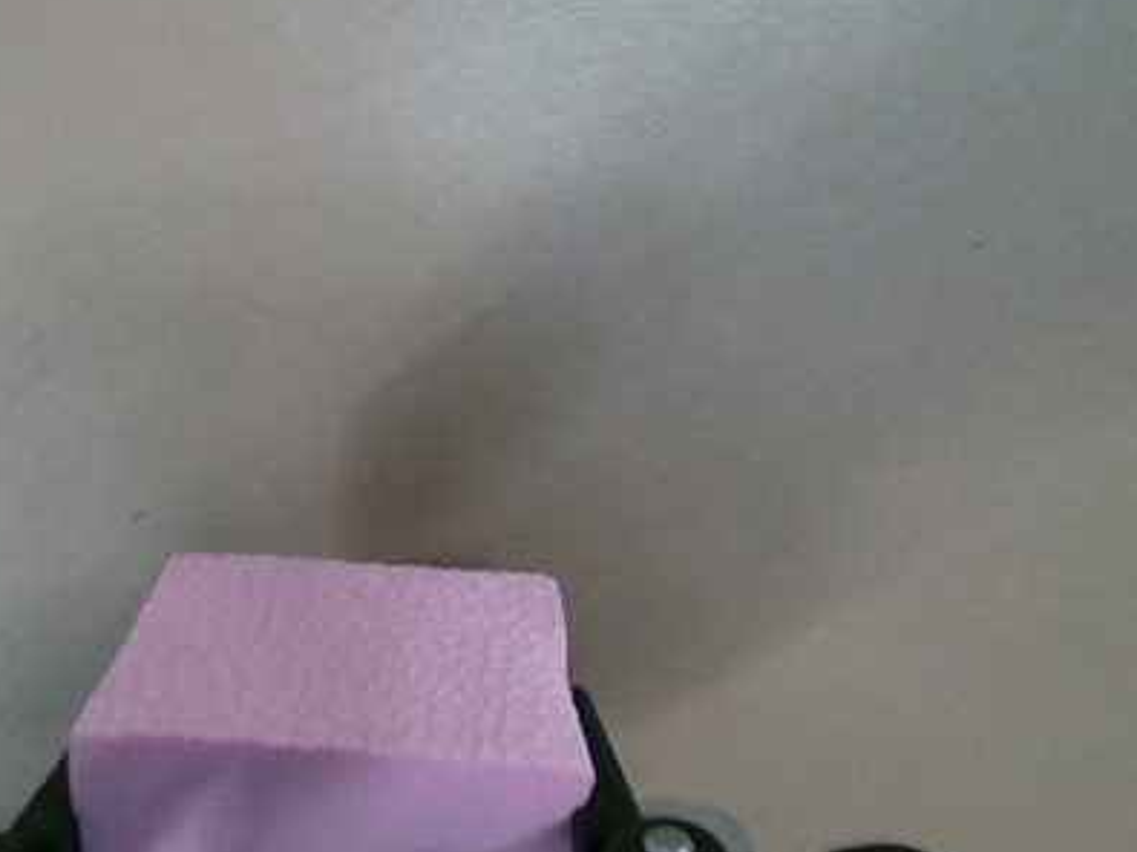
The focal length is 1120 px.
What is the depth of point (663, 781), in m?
0.225
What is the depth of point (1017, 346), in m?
0.213
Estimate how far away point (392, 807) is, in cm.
11.9
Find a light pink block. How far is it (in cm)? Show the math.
Location: (329, 755)
Edges: (73, 784), (588, 784)
Apparent size = 588 - 73 = 515 px
True size ≈ 5.7 cm
Depth = focal length · true size / apparent size = 1120 · 5.7 / 515 = 12.4 cm
